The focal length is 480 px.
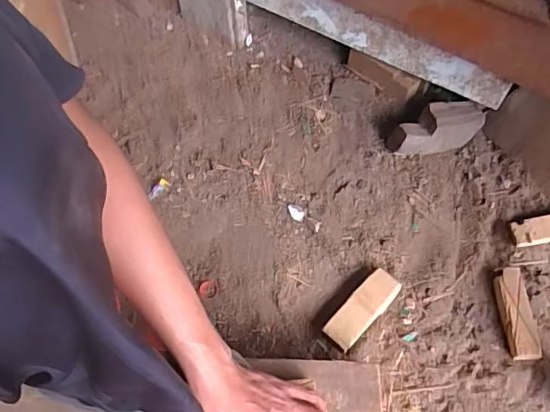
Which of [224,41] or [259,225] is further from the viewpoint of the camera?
[224,41]

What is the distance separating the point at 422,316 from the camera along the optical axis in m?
0.689

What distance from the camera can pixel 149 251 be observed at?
41.9cm

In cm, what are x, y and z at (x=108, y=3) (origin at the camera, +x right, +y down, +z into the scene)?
(-31.6, -38.5, 91.8)

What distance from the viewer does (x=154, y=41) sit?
2.926 ft

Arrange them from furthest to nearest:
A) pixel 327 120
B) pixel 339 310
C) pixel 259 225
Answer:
pixel 327 120 > pixel 259 225 > pixel 339 310

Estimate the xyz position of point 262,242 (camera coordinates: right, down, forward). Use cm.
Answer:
(-2.0, 5.6, 73.9)

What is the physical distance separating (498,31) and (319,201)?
34.1 cm

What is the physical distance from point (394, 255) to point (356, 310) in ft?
0.367

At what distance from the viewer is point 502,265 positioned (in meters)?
0.717

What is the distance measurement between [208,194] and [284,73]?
0.270 m

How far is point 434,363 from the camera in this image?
0.661 m

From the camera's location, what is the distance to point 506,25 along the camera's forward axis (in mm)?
612

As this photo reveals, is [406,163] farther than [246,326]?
Yes

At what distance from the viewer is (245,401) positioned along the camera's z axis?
0.477 meters

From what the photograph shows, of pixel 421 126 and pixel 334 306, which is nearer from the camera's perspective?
pixel 334 306

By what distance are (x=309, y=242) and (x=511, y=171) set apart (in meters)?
0.347

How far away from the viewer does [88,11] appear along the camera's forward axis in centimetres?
91.2

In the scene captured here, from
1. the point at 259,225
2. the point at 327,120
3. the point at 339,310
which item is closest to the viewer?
the point at 339,310

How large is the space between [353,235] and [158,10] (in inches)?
22.09

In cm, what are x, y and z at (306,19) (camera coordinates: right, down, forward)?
(5.5, -32.5, 84.1)

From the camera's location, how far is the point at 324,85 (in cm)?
85.7

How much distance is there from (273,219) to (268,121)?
0.185 meters
